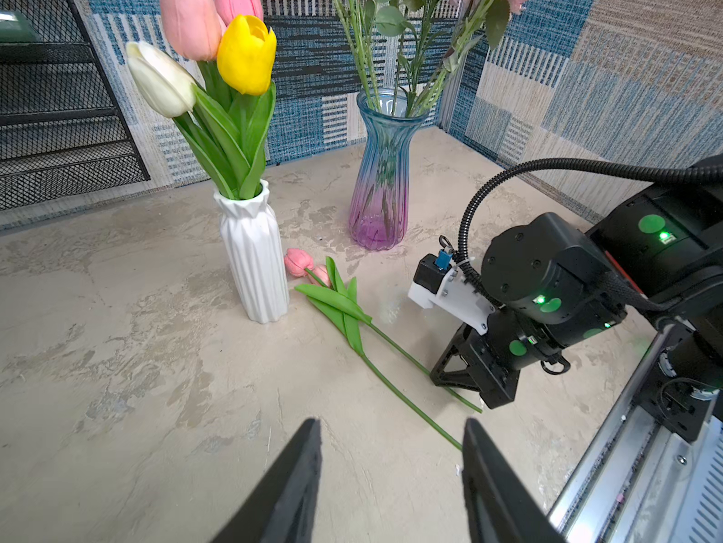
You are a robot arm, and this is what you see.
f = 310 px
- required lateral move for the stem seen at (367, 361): left
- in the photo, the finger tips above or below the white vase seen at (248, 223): below
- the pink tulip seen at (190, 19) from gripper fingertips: 24cm
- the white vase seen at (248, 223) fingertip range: 27cm
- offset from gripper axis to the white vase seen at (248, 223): 15cm left, 2cm down
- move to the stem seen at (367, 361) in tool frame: 3cm left, 20cm down, 23cm forward
